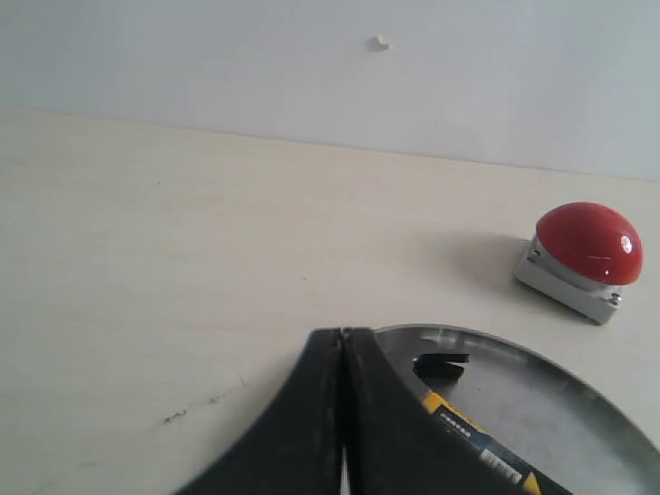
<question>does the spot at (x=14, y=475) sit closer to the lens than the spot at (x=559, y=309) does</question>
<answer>Yep.</answer>
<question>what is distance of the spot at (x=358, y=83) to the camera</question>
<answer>59.8 cm.</answer>
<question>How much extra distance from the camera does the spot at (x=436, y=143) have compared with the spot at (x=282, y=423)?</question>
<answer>57.6 cm.</answer>
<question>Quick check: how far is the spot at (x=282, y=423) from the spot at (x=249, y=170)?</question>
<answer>50.7 cm.</answer>
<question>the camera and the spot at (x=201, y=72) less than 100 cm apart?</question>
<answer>Yep.</answer>
